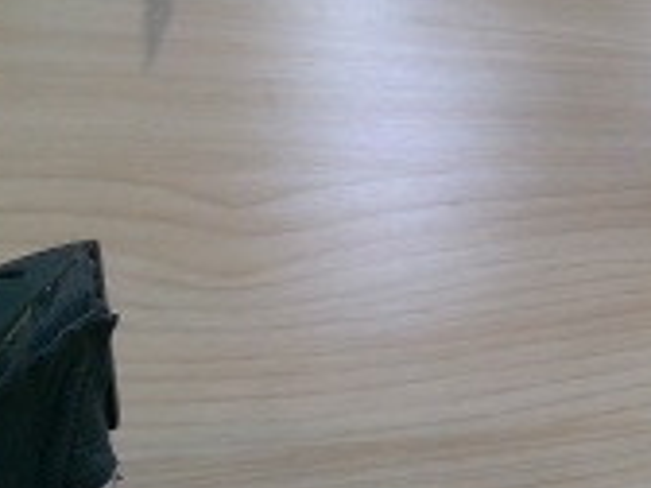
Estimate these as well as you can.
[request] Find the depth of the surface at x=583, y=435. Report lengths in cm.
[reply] 16.6 cm.
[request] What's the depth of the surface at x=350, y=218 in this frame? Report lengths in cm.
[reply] 21.3 cm.
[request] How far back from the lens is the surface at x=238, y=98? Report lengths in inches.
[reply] 9.9 in.
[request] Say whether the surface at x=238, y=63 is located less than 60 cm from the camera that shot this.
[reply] Yes.
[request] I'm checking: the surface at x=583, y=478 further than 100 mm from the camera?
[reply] Yes.
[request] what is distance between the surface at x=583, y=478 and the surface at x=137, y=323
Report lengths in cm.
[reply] 9.6 cm.
